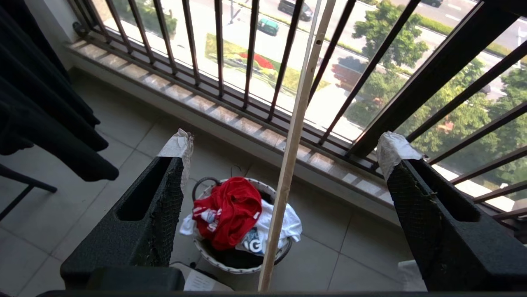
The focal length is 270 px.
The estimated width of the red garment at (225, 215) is 25.8 centimetres.
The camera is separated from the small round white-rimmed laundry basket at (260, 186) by 107.6 centimetres.
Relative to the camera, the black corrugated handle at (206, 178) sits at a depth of 100.6 centimetres.
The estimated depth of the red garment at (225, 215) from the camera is 92.8 centimetres.
